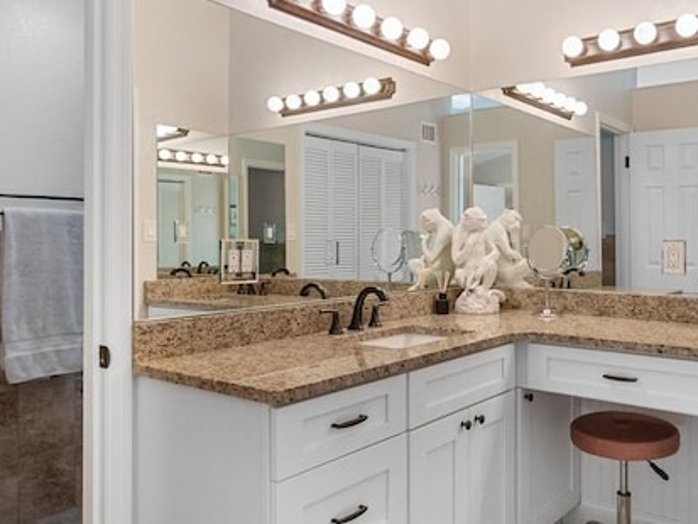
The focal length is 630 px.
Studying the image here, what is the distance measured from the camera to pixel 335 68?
2.35 metres

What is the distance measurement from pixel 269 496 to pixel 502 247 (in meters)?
1.74

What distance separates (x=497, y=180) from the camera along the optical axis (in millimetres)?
2845

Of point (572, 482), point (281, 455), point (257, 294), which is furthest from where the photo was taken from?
point (572, 482)

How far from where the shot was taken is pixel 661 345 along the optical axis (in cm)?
187

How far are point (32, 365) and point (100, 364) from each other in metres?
1.12

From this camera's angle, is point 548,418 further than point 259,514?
Yes

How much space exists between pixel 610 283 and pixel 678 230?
1.14 ft

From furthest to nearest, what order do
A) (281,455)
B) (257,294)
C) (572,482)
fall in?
(572,482)
(257,294)
(281,455)

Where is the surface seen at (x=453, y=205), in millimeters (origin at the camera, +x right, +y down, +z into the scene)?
(485, -261, 2865)

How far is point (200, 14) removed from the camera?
1886 mm

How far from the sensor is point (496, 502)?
2.09 metres

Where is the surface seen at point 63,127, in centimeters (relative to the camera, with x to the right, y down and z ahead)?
(-124, -60, 290)

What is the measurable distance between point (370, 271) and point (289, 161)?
58cm

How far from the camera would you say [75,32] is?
114 inches

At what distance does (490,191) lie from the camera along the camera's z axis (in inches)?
113

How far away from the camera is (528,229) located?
278cm

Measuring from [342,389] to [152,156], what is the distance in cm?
82

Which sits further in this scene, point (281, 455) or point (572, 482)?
point (572, 482)

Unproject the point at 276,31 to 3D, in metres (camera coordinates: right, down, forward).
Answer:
(-0.24, -0.77, 2.11)

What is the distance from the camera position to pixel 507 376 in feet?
7.07

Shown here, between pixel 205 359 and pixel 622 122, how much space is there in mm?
1865

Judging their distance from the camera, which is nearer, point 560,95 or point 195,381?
point 195,381
